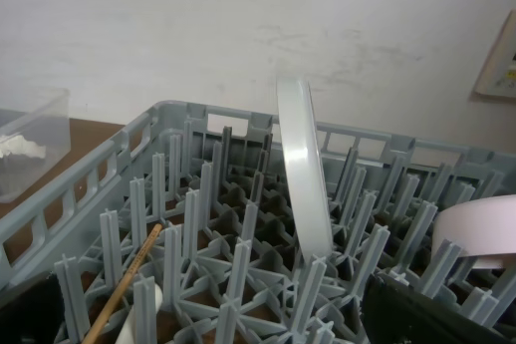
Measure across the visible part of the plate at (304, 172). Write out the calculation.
Actual size ≈ 2.7 cm
Edge pixels: (285, 170), (322, 164)
Size in the image = √((322 − 285)² + (170 − 164)²) = 37 px
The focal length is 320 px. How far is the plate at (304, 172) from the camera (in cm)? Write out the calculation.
Depth = focal length × actual size ÷ size in the image = 320 × 2.7 ÷ 37 = 23.4 cm
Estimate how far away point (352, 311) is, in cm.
28.4
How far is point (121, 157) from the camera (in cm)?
36.6
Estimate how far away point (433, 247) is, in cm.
30.4
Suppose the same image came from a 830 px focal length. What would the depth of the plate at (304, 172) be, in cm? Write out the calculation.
Depth = focal length × actual size ÷ size in the image = 830 × 2.7 ÷ 37 = 60.6 cm
